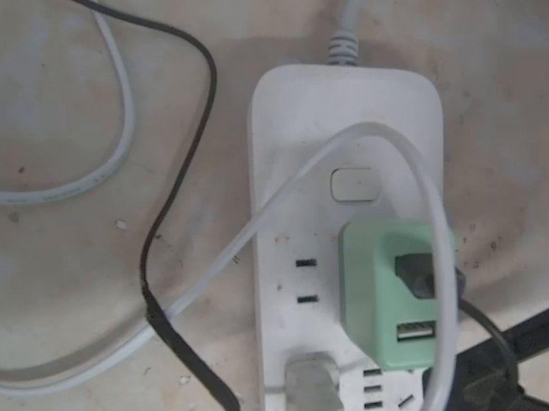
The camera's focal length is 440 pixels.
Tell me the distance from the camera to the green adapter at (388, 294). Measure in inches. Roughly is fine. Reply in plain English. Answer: The green adapter at (388, 294) appears at a camera distance of 4 inches.
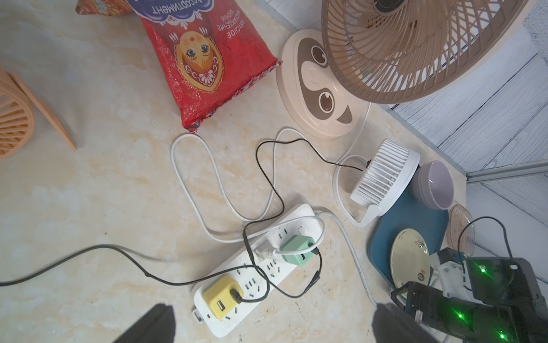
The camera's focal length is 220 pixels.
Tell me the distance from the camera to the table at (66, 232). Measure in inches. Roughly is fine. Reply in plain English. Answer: The table at (66, 232) appears at a camera distance of 9 inches.
